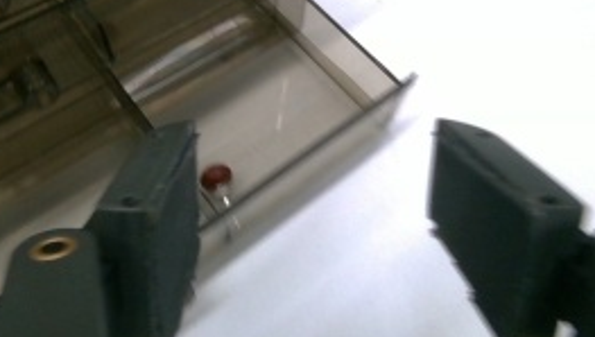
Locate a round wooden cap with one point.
The camera can't see the round wooden cap from here.
Any small red component in view? Reply YES or NO.
YES
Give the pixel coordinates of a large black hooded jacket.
I can't find the large black hooded jacket in this picture.
